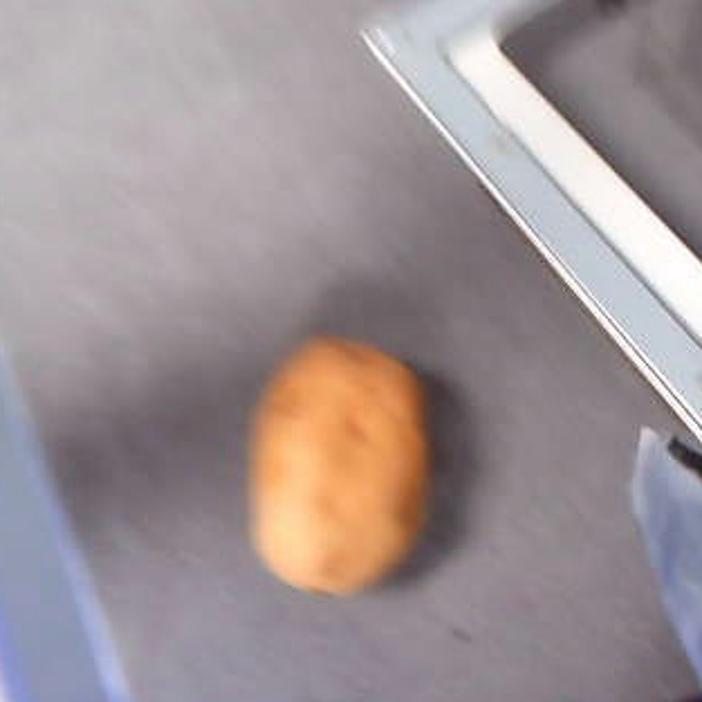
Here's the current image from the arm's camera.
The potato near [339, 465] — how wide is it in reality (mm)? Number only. 69
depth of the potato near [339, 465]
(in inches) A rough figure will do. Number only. 14
